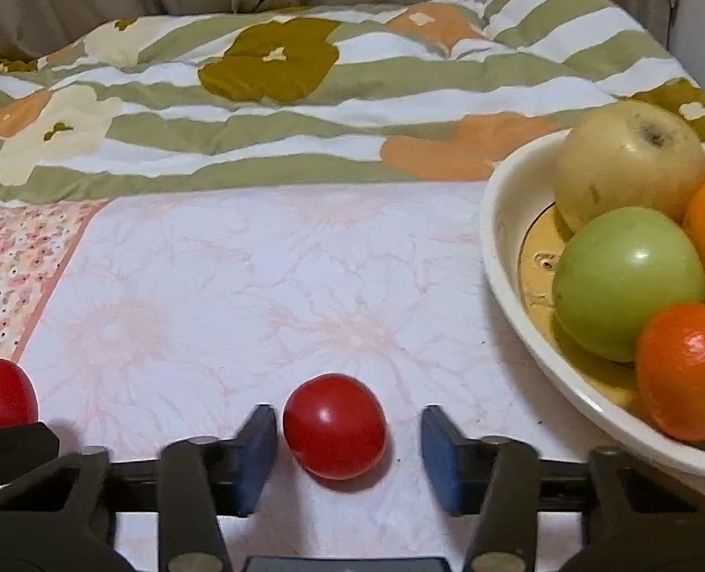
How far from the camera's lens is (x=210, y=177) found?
0.619 metres

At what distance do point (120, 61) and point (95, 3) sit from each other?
9.90 inches

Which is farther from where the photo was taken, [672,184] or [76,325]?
[76,325]

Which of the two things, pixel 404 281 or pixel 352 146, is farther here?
pixel 352 146

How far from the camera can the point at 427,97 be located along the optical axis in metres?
0.684

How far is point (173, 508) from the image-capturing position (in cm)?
7.1

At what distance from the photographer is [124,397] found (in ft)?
0.609

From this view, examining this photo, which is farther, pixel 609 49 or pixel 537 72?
pixel 609 49

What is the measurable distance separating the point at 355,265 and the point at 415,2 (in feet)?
3.788

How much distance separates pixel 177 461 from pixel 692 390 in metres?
0.124

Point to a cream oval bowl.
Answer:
(504, 257)

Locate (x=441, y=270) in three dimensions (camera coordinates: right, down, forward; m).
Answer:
(0.038, -0.007, 0.222)

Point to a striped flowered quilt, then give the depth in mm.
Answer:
(269,98), 781 mm

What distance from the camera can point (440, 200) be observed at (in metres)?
0.257

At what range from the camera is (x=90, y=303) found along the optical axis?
223 mm

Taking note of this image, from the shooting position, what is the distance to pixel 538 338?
0.494ft

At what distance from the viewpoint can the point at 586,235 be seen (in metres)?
0.164

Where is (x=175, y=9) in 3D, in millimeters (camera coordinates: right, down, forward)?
(-420, -666, 1062)

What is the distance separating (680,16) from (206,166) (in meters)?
1.207
